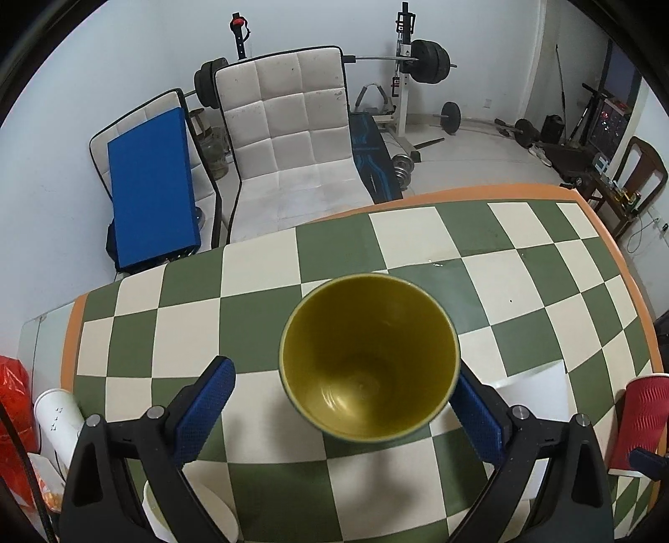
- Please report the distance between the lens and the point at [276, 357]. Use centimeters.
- 19.6cm.
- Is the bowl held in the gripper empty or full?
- The bowl looks empty.
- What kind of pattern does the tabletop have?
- The tabletop has a checkered pattern of green and cream squares.
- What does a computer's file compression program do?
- It makes files take up less storage space by encoding their data more efficiently.
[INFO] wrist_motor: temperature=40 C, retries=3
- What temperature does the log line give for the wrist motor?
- The log line gives a temperature of 40 C.
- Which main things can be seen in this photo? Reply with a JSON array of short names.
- ["bowl", "checkered table", "white padded chair", "blue board", "barbell", "red cup", "white cup", "wooden chair", "gripper"]
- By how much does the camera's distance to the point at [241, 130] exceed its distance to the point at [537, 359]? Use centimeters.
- 48.2cm.
